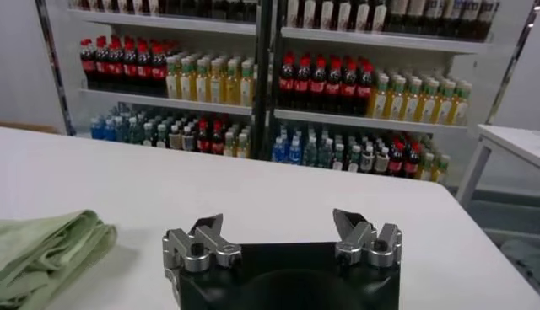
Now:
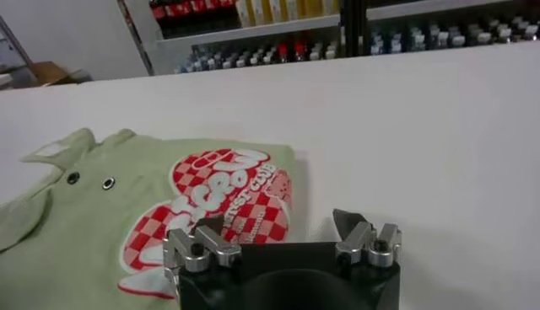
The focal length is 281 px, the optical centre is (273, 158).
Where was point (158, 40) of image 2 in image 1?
[81, 89]
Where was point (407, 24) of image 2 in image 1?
[308, 125]
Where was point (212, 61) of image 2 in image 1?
[134, 119]
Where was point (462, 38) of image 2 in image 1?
[342, 146]
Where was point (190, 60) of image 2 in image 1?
[112, 112]
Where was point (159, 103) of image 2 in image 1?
[56, 165]
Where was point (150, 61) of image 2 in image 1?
[67, 104]
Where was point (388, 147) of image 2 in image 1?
[227, 237]
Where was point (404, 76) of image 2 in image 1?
[264, 180]
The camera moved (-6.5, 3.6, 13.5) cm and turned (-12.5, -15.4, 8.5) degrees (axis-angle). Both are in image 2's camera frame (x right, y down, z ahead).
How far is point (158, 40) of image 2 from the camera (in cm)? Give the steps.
Match in image 1: (81, 89)
Lens distortion: small
With the camera's turn undone = (81, 89) rotated by (12.5, 15.4, -8.5) degrees = (157, 57)
Disparity in y = 57 − 40 = 17 px
Pixels from centre = 57 − 158 = -101 px
Depth = (focal length × move down − pixels from centre × move ahead) ÷ disparity = (281 × 3.6 − (-101) × 13.5) ÷ 17 = (1011.6 − (-1363.5)) ÷ 17 = 2375.1 ÷ 17 = 139.7 cm
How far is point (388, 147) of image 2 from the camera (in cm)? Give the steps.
Match in image 1: (227, 237)
Lens distortion: small
With the camera's turn undone = (227, 237) rotated by (12.5, 15.4, -8.5) degrees = (311, 174)
Disparity in x = 311 − 388 = -77 px
Pixels from centre = 311 − 273 = 38 px
Depth = (focal length × move right − pixels from centre × move ahead) ÷ disparity = (281 × (-6.5) − 38 × 13.5) ÷ (-77) = (-1826.5 − 513) ÷ (-77) = -2339.5 ÷ (-77) = 30.4 cm
